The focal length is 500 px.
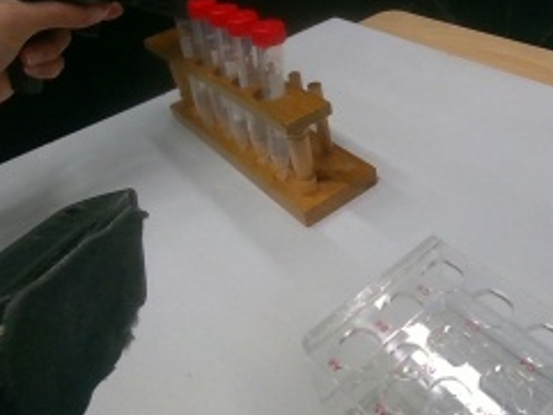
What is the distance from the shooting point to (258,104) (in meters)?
0.327

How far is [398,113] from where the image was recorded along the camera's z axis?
436mm

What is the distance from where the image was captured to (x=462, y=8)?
5.153 ft

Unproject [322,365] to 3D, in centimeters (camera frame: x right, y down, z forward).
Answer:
(1.8, 5.9, 18.9)

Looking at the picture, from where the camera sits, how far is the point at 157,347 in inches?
12.01

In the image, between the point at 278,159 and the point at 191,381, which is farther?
the point at 278,159

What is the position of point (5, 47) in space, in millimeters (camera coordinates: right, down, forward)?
(-181, -109, 353)

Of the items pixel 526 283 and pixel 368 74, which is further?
pixel 368 74

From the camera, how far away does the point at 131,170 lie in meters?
0.462

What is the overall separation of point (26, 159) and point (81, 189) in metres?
0.108

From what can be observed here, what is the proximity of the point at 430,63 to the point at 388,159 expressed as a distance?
6.62 inches

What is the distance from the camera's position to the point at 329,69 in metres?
0.531

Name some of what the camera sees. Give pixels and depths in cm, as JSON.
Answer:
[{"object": "plate", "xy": [489, 363], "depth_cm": 17.2}, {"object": "rack", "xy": [308, 182], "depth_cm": 35.2}]

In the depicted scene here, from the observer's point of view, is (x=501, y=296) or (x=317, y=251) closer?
(x=501, y=296)

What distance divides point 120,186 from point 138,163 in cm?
3.3

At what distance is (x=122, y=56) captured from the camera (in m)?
1.041

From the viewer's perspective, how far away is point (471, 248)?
301 millimetres

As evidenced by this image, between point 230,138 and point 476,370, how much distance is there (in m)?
0.313
